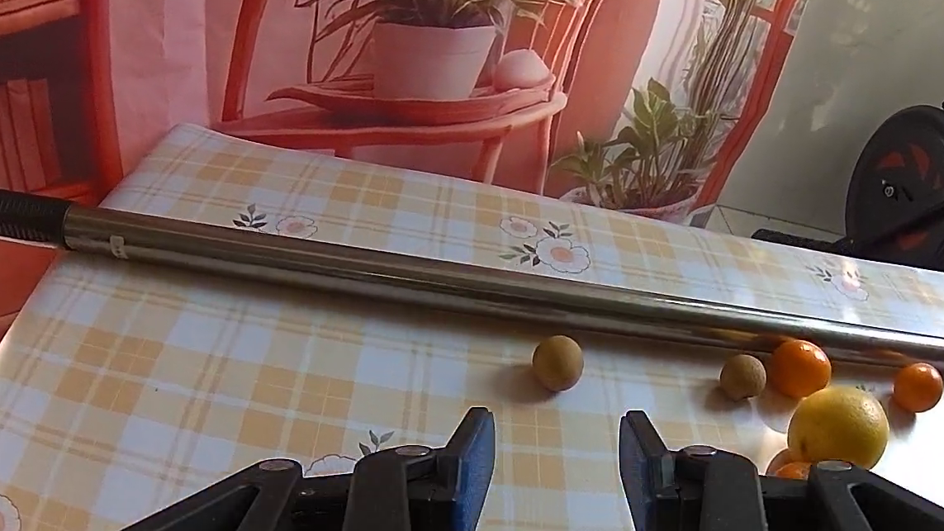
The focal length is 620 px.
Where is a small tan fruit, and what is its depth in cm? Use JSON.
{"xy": [557, 361], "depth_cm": 32.0}
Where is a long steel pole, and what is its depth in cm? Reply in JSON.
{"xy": [35, 220], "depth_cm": 28.3}
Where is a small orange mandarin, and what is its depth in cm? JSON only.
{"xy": [801, 368], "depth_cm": 36.0}
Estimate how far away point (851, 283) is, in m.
0.52
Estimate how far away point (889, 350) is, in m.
0.41
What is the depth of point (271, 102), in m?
0.52
